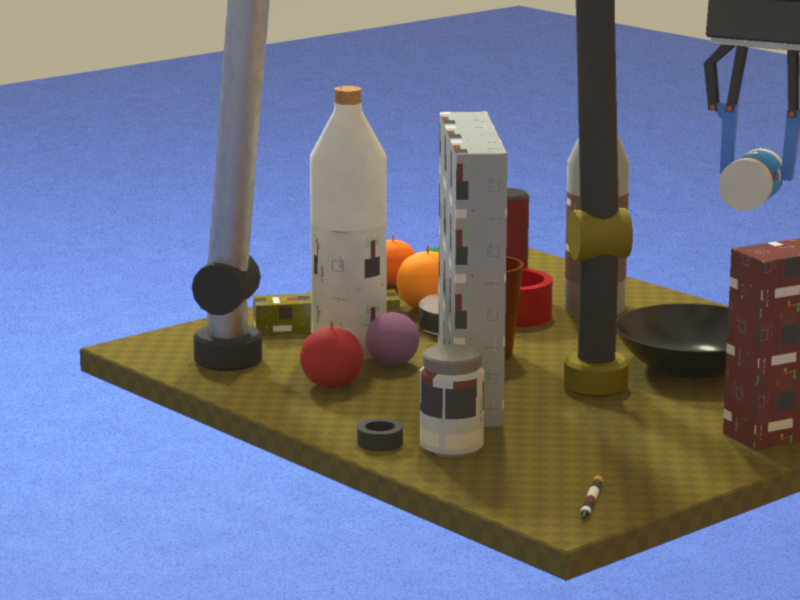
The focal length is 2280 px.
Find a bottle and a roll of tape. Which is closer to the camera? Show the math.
Bottle: pixel (751, 179), depth ≈ 192.6 cm
Roll of tape: pixel (380, 434), depth ≈ 235.1 cm
Compare the depths: 192.6 < 235.1
Closer to the camera: bottle
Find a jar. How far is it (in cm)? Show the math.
Pixel: (452, 400)
Edge pixels: (452, 344), (452, 457)
Size in the image = 457 - 344 = 113 px
Real size ≈ 11.6 cm
Distance = focal length × real size / size in the image = 2280 × 11.6 / 113 = 234.1 cm
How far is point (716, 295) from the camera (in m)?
5.15
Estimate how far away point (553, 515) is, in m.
2.19
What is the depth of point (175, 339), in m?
2.71
